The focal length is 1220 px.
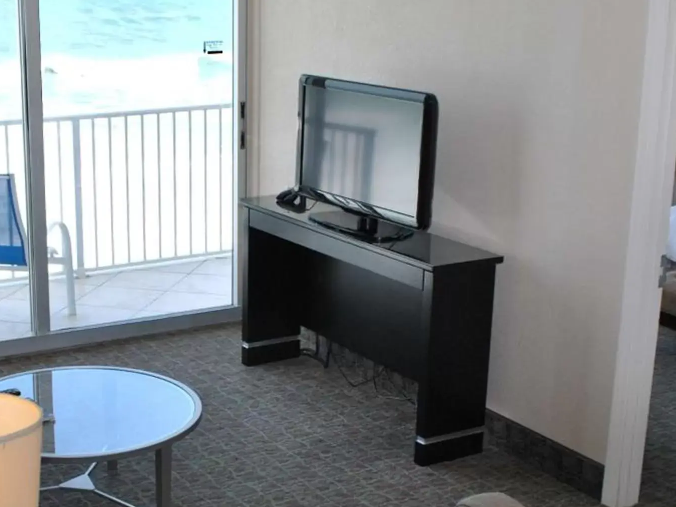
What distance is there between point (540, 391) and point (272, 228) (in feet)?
4.95

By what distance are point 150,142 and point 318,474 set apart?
2.46 m

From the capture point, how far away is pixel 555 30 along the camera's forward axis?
464 centimetres

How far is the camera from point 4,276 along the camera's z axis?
6.09 meters

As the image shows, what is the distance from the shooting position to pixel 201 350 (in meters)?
6.12

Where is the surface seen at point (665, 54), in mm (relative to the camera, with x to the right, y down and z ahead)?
(1069, -651, 4207)

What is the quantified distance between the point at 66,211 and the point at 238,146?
97 cm

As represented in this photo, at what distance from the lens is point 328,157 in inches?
215

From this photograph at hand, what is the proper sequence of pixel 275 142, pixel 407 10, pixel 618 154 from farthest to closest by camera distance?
pixel 275 142 > pixel 407 10 > pixel 618 154

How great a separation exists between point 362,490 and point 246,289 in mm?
1545

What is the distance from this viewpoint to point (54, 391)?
4.36 metres

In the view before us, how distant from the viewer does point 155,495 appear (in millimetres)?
4355

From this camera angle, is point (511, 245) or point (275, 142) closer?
point (511, 245)

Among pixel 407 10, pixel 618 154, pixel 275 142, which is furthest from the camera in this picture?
pixel 275 142

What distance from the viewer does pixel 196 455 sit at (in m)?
4.86

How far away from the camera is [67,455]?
378 centimetres

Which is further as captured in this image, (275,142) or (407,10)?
(275,142)

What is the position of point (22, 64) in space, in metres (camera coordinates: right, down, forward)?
(-1.49, -0.90, 5.73)

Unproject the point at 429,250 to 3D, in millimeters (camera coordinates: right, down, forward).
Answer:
(359, -10, 4918)

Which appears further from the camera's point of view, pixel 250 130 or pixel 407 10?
pixel 250 130

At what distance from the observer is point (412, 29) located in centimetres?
533

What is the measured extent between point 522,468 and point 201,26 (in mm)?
2836

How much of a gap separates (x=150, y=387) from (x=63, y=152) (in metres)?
2.10
